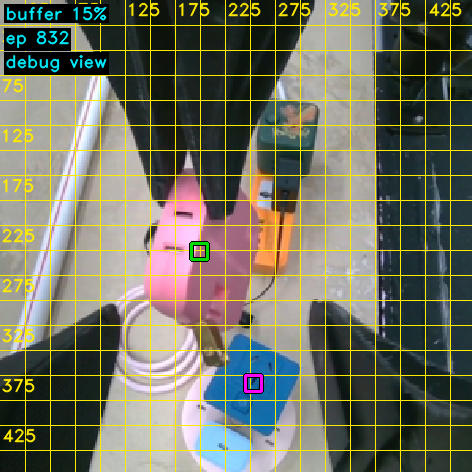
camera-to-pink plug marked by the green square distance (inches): 6
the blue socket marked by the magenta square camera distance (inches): 13
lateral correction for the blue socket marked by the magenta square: right
